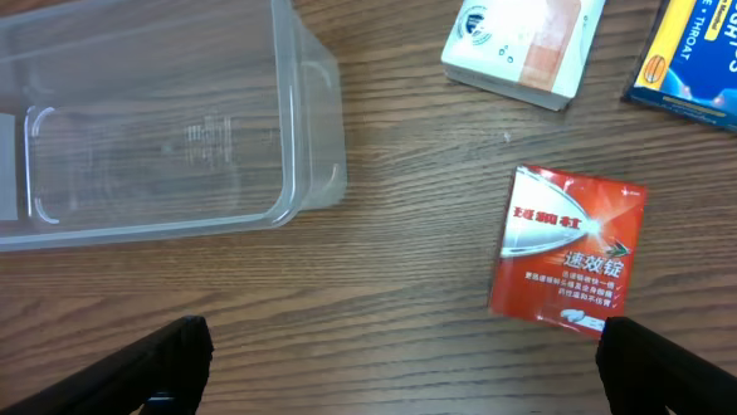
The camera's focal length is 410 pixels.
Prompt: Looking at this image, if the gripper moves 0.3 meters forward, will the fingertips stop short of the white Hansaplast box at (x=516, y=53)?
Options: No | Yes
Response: No

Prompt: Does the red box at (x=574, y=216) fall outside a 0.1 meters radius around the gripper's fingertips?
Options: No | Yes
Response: Yes

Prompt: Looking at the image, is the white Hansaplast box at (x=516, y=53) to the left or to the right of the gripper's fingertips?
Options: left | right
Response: right

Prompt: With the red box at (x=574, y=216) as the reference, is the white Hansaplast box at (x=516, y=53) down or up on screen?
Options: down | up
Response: up

